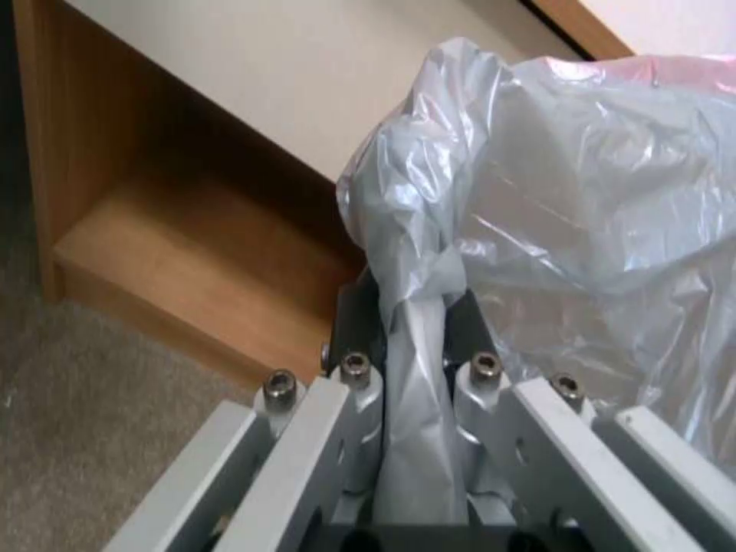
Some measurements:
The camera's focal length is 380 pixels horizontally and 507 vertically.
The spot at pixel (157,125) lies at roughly 512 mm from the camera.
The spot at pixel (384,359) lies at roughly 106 mm from the camera.
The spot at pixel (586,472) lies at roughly 65 mm from the camera.
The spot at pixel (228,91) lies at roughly 270 mm from the camera.
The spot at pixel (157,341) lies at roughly 441 mm from the camera.
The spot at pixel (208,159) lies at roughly 560 mm from the camera.
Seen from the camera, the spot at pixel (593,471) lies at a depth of 65 mm.
